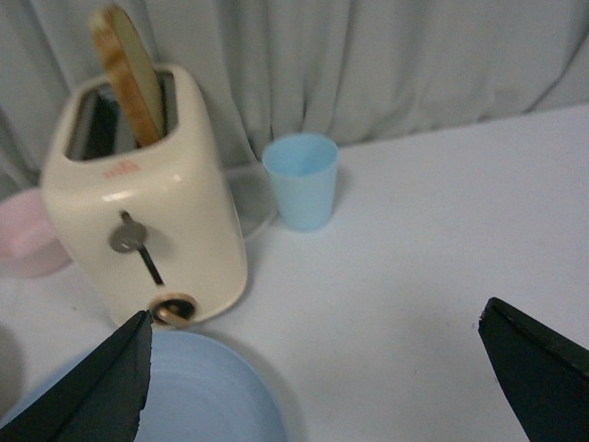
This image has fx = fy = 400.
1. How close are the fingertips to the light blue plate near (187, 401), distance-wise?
25.6 cm
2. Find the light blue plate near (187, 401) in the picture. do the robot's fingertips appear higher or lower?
higher
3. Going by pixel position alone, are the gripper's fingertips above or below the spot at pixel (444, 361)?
above
